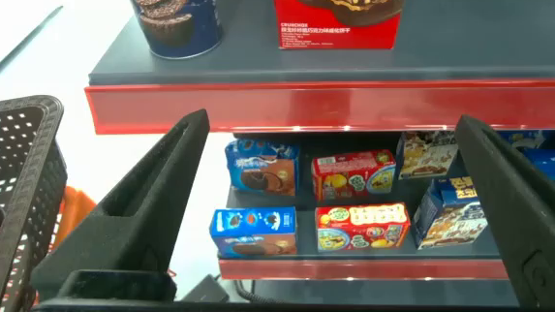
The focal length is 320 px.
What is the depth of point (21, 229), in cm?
24.0
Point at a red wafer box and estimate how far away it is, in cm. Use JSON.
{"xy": [355, 226], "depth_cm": 51.7}
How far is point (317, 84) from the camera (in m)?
0.25
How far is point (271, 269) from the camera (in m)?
0.58
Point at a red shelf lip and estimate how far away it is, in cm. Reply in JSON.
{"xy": [516, 104], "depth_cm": 25.3}
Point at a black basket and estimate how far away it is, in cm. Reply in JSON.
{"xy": [21, 191], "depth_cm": 25.9}
